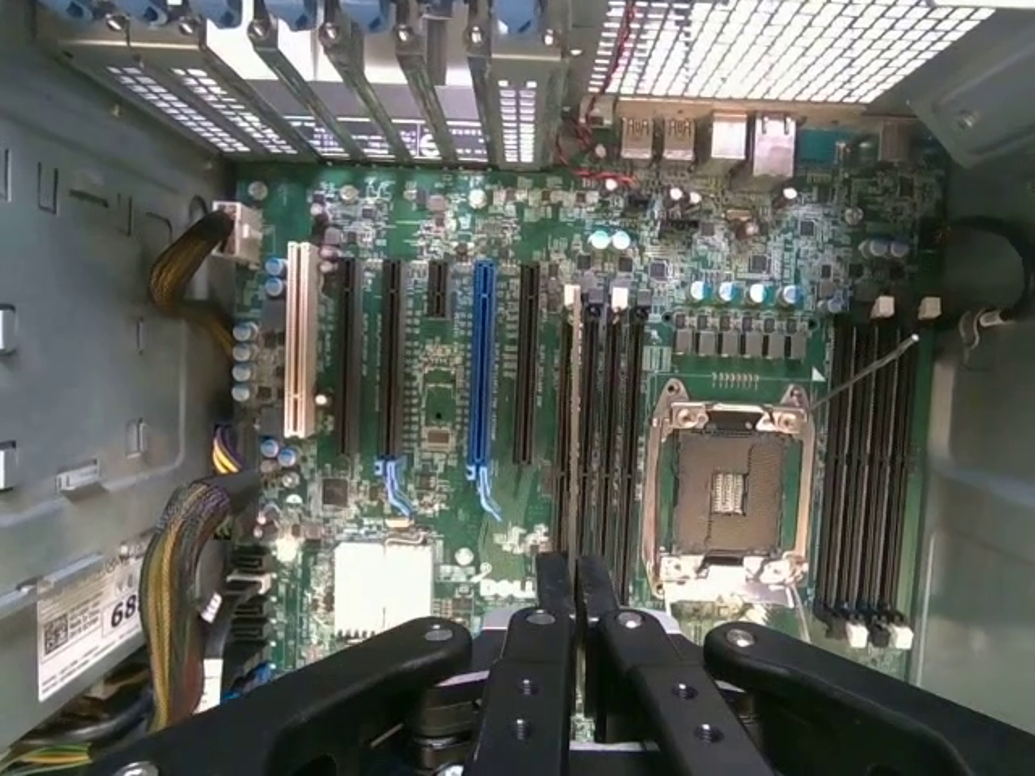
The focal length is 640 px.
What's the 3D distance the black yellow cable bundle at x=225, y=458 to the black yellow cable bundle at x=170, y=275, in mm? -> 77 mm.
